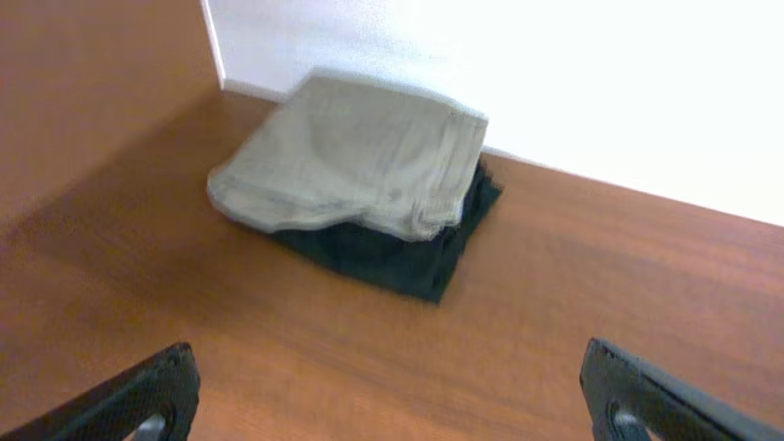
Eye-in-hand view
The black garment at (409, 267) sits thirty-three centimetres from the gripper's fingertips.
The white garment at (360, 154) lies roughly forty-two centimetres from the fingertips.
